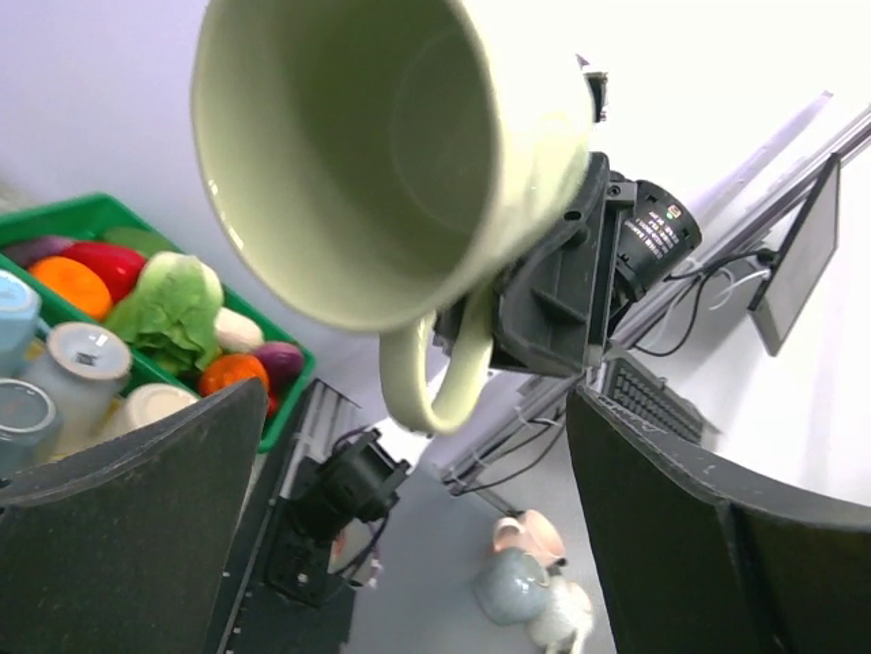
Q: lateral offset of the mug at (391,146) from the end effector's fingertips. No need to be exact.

About 0.01m to the left, I think.

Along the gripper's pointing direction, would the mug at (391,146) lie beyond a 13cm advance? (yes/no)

No.

